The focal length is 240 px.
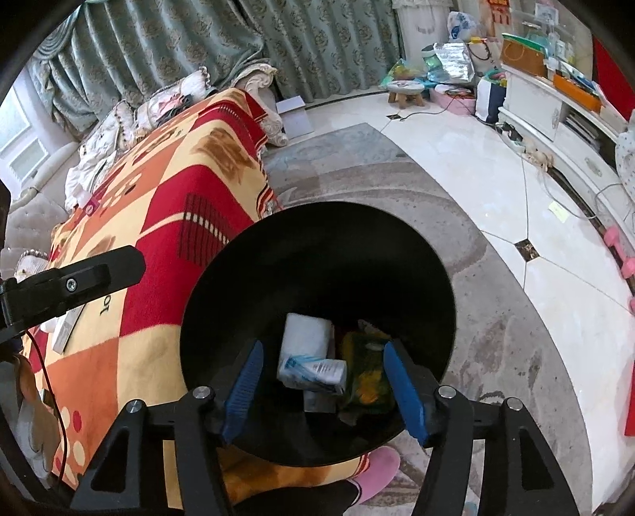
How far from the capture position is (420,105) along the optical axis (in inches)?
52.18

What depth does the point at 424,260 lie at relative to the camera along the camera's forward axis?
0.179m

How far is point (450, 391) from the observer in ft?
0.232

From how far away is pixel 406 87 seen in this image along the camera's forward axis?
1.220 m

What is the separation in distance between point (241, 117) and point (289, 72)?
144.5 centimetres

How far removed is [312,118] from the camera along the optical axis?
59.11 inches

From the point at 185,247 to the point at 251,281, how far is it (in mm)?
89

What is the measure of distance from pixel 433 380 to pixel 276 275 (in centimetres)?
19.8

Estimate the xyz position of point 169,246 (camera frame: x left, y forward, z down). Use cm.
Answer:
(16.8, 23.6, -3.9)

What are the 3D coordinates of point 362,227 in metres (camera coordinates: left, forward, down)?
(-0.040, 0.221, -0.050)

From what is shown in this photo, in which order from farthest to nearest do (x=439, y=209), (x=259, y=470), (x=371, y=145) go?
(x=371, y=145) > (x=439, y=209) > (x=259, y=470)

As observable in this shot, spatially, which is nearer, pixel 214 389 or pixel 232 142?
pixel 214 389

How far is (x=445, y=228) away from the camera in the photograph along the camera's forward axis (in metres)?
0.773

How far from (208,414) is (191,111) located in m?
1.072

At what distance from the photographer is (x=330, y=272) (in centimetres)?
25.4

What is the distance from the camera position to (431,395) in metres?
0.072

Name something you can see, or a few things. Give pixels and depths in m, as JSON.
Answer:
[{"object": "blanket", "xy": [167, 206], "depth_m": 0.285}, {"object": "bin", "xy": [318, 253], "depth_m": 0.248}]

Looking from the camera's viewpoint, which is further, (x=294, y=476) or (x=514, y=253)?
(x=514, y=253)
